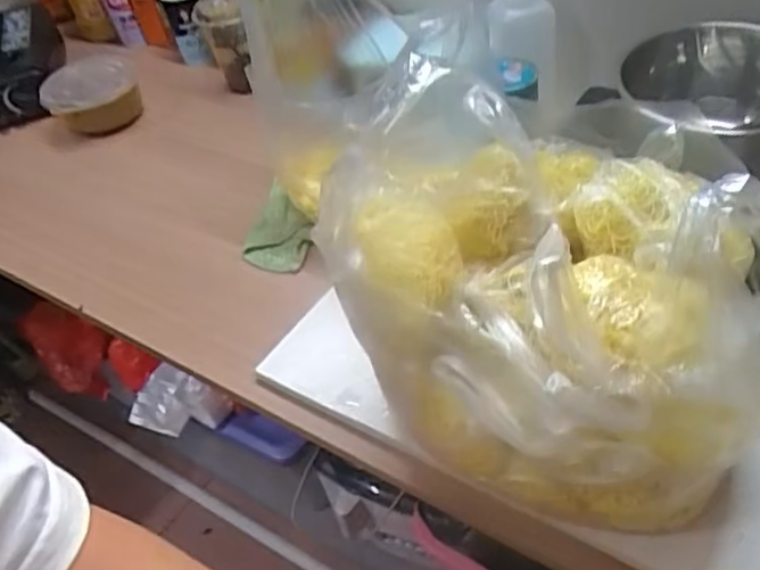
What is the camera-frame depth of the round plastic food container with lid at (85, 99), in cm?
105.0
